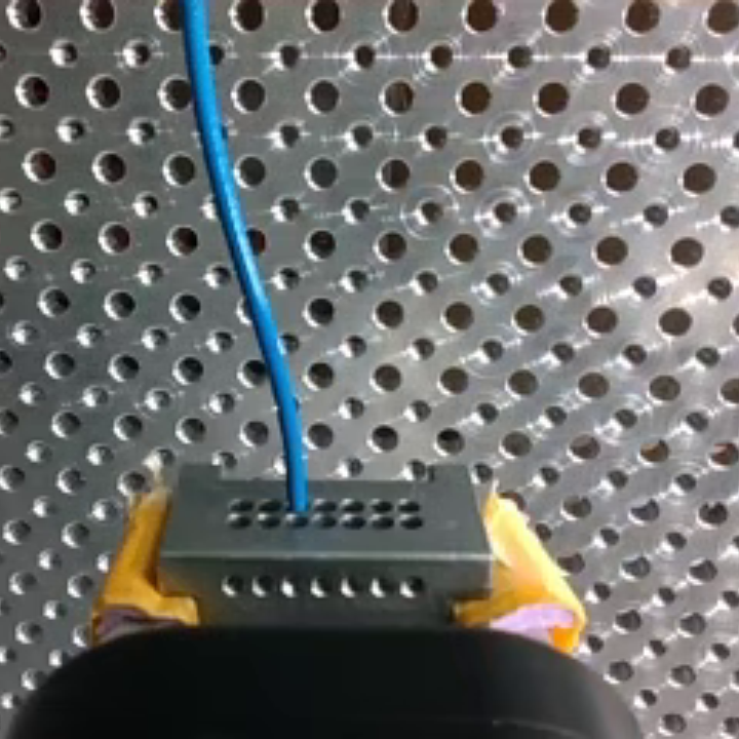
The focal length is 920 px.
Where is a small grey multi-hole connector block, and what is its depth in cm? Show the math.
Pixel: (367, 561)
Endpoints: (164, 545), (488, 545)
Apparent size = 488 - 164 = 324 px
Actual size ≈ 4.0 cm
Depth = focal length · actual size / apparent size = 920 · 4.0 / 324 = 11.4 cm
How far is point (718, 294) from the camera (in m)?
0.26
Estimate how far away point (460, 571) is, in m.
0.11
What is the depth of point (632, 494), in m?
0.28
